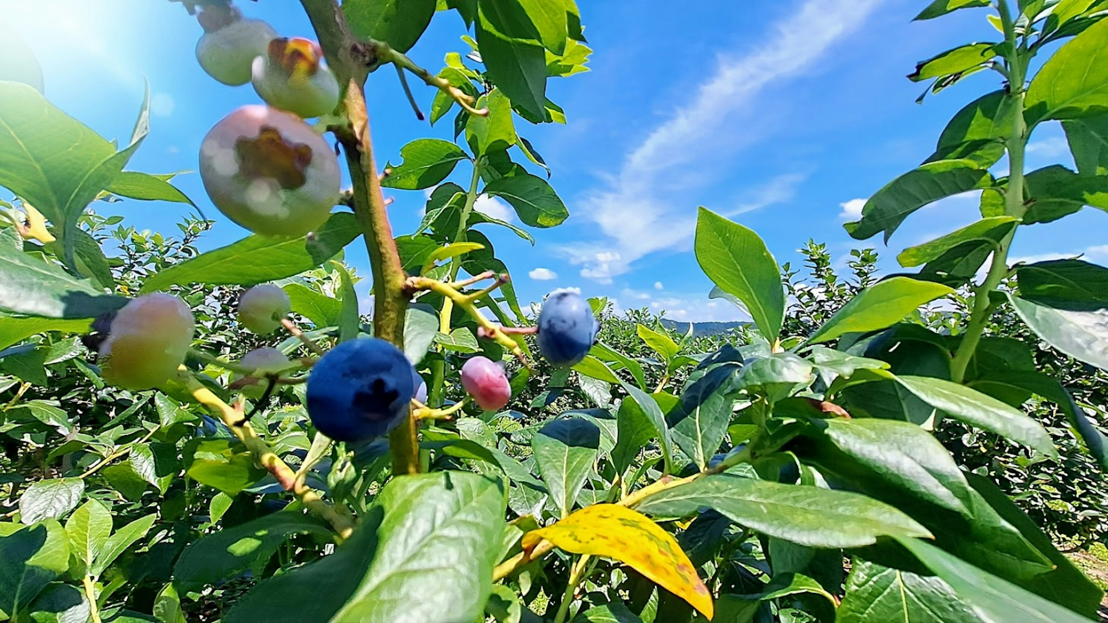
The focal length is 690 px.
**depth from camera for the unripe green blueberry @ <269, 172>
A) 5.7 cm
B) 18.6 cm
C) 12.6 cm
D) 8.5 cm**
D

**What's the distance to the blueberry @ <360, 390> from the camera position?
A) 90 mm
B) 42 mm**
A

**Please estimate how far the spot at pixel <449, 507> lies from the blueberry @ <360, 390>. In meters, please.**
0.020 m

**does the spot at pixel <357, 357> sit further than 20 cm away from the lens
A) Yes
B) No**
B

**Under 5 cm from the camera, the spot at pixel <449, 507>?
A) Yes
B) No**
B

